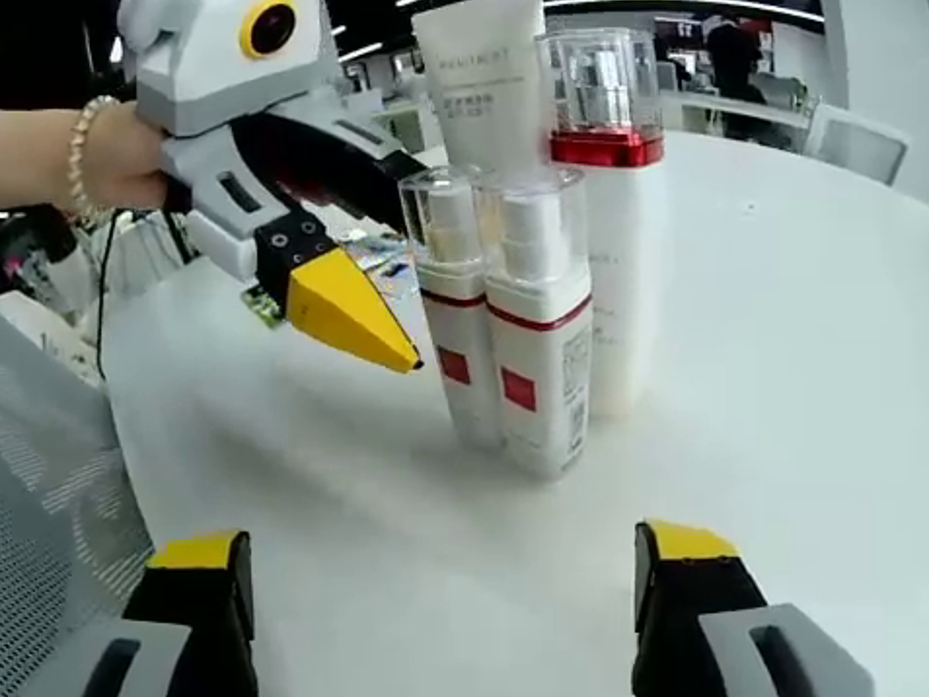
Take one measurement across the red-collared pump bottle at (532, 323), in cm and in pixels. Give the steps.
Real size ≈ 3.2 cm
Opposite edges: (491, 327), (590, 318)
Size in pixels = √((590 − 491)² + (327 − 318)²) = 99 px
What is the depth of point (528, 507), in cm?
16.1
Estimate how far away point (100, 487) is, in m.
0.208
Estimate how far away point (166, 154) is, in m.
0.127
